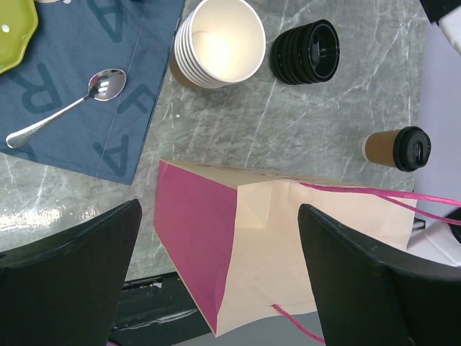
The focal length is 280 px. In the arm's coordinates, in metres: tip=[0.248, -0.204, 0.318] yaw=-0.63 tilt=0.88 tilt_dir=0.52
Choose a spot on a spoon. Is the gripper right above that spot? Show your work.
Spoon: pixel (106, 84)
Where the gripper would land: (135, 166)
Error right in the image: about -0.038 m
Error up in the image: about 0.113 m
Image right, in the arm's axes = (cos(yaw), sin(yaw)) = (cos(-0.63), sin(-0.63)) = (0.808, -0.589)
Image up, in the arm's axes = (-sin(yaw), cos(yaw)) = (0.589, 0.808)
Move = error right * image right + error up * image up = -0.038 * (0.808, -0.589) + 0.113 * (0.589, 0.808) = (0.036, 0.114) m
Target = tip + move = (0.248, -0.204) + (0.036, 0.114) = (0.284, -0.090) m
Length of the move = sqrt(0.036^2 + 0.114^2) = 0.120 m
Lined up (within 0.02 m)? 0.120 >= 0.02, so no
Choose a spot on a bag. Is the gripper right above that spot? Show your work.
Bag: pixel (226, 220)
Where the gripper would land: (135, 166)
Error right in the image: about 0.027 m
Error up in the image: about -0.020 m
Image right, in the arm's axes = (cos(yaw), sin(yaw)) = (cos(-0.63), sin(-0.63)) = (0.808, -0.589)
Image up, in the arm's axes = (-sin(yaw), cos(yaw)) = (0.589, 0.808)
Move = error right * image right + error up * image up = 0.027 * (0.808, -0.589) + (-0.020) * (0.589, 0.808) = (0.010, -0.032) m
Target = tip + move = (0.248, -0.204) + (0.010, -0.032) = (0.258, -0.236) m
Length of the move = sqrt(0.010^2 + (-0.032)^2) = 0.034 m
Lined up (within 0.02 m)? 0.034 >= 0.02, so no
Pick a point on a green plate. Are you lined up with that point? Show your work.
Green plate: pixel (18, 14)
Where the gripper would land: (135, 166)
Error right in the image: about -0.133 m
Error up in the image: about 0.185 m
Image right, in the arm's axes = (cos(yaw), sin(yaw)) = (cos(-0.63), sin(-0.63)) = (0.808, -0.589)
Image up, in the arm's axes = (-sin(yaw), cos(yaw)) = (0.589, 0.808)
Move = error right * image right + error up * image up = -0.133 * (0.808, -0.589) + 0.185 * (0.589, 0.808) = (0.002, 0.228) m
Target = tip + move = (0.248, -0.204) + (0.002, 0.228) = (0.250, 0.024) m
Length of the move = sqrt(0.002^2 + 0.228^2) = 0.228 m
Lined up (within 0.02 m)? 0.228 >= 0.02, so no
